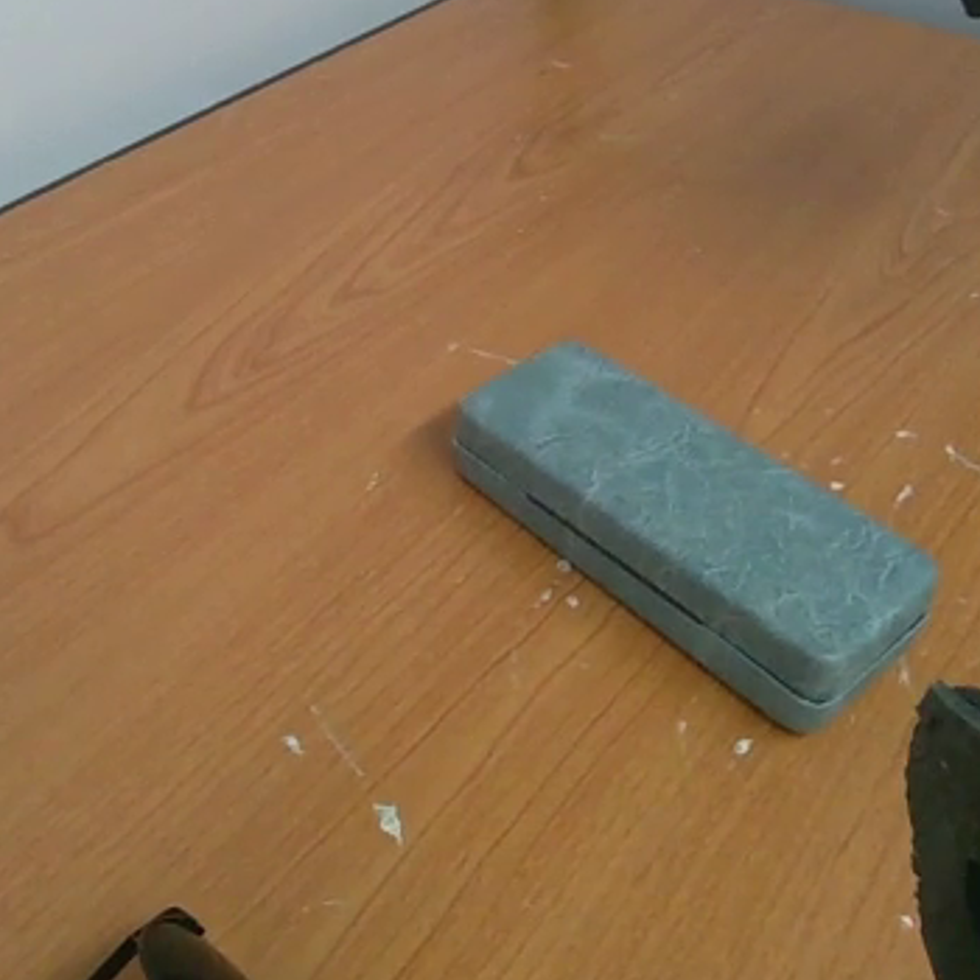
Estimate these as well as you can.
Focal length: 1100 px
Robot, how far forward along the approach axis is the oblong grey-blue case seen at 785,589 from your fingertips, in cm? 20.2 cm
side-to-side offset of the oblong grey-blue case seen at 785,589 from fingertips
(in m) right 0.124 m
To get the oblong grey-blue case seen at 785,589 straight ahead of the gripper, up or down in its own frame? down
